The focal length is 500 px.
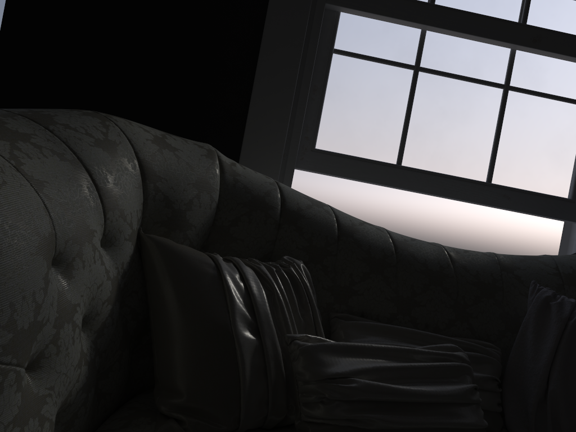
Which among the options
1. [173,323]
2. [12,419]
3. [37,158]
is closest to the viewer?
[12,419]

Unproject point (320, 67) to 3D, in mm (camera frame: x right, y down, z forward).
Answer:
(146, -705, 2214)

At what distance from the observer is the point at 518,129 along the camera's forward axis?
2.30 metres

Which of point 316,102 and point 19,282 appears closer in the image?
point 19,282

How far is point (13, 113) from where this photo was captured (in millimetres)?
1001

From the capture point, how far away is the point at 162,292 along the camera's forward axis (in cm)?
116

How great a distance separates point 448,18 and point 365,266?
50.7 inches

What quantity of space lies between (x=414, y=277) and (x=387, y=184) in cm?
71

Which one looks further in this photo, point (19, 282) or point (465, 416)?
point (465, 416)

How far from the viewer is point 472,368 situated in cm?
129

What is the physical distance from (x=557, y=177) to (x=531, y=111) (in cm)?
33

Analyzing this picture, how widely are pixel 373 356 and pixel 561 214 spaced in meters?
1.57

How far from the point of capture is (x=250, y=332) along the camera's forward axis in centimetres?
115

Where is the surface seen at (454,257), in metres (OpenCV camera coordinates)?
(0.58, 0.11, 1.72)

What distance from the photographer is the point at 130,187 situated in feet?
3.84

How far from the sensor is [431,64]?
227 centimetres

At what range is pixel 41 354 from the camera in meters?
0.78

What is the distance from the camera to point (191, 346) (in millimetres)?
1092

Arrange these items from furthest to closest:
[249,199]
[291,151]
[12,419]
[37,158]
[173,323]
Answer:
[291,151]
[249,199]
[173,323]
[37,158]
[12,419]

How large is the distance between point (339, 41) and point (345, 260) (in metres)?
1.15

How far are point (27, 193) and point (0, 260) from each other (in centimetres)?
16

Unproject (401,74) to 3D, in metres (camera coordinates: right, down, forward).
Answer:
(0.51, -0.69, 2.26)

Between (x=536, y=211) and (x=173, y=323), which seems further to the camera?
(x=536, y=211)
